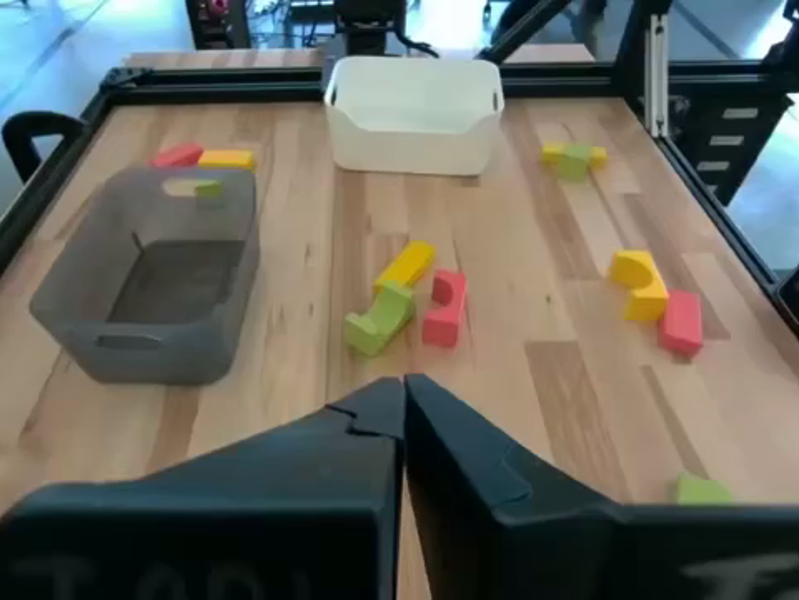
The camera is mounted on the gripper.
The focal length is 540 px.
<question>Advancing 0.1 metres: do the gripper fingertips pass the green block seen at column 372, row 327? Answer in JSON.</question>
<answer>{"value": false}</answer>
<question>Horizontally in the photo, is the path from the red block seen at column 683, row 324 to the green block seen at column 372, row 327 to the right or to the left? Answer in JSON.</question>
<answer>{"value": "left"}</answer>
<question>Which way across the photo must the yellow block seen at column 635, row 272 be dragged so that it reaches the green block seen at column 372, row 327? Answer right or left. Answer in JSON.</question>
<answer>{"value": "left"}</answer>
<question>If the camera-carrying gripper advances 0.7 metres, do the fingertips stop short of the point even with the red block seen at column 683, row 324? Answer in JSON.</question>
<answer>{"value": false}</answer>
